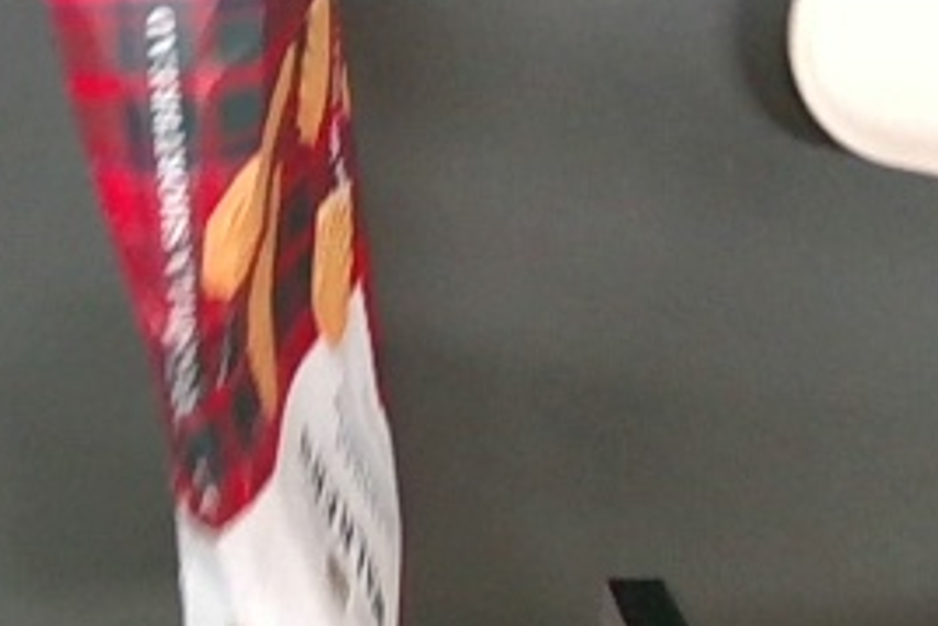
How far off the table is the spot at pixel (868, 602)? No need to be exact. 0 centimetres
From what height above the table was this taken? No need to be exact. 32 centimetres
